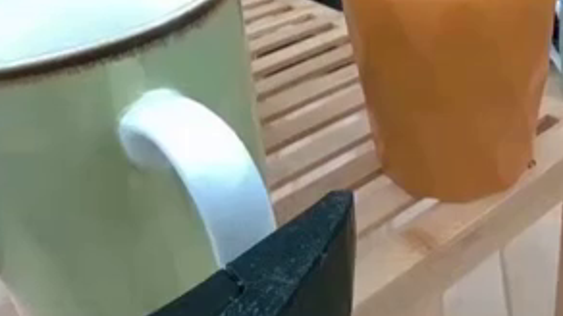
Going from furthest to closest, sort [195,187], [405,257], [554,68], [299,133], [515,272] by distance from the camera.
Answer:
[554,68] → [515,272] → [299,133] → [405,257] → [195,187]

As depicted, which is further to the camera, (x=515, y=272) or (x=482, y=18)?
(x=515, y=272)

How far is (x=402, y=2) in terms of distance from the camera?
8.23 inches

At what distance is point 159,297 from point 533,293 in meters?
0.32

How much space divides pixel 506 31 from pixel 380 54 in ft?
0.16

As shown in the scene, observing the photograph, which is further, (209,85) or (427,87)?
(427,87)

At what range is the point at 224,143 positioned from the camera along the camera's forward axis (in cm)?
13.7

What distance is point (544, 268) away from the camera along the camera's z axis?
1.447 ft

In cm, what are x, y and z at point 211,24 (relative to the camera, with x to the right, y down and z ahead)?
(-1.8, -3.5, 16.5)

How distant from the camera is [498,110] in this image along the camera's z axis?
232mm

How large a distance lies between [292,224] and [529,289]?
38.7 cm

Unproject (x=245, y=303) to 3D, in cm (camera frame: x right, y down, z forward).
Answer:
(-0.3, 1.5, 6.9)

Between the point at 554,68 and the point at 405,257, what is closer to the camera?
the point at 405,257

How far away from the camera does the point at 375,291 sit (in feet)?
0.76

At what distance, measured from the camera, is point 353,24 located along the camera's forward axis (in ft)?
0.78

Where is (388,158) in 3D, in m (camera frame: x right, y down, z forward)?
(0.047, 0.001, 0.271)

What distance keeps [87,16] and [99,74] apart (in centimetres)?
2.7

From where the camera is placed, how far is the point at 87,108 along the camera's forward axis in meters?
0.15

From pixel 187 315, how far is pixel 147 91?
0.10 metres

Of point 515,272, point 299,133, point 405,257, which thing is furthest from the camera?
point 515,272

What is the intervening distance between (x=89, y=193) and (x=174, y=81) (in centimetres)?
3.4

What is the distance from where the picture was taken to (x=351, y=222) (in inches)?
3.83

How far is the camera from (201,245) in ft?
0.59
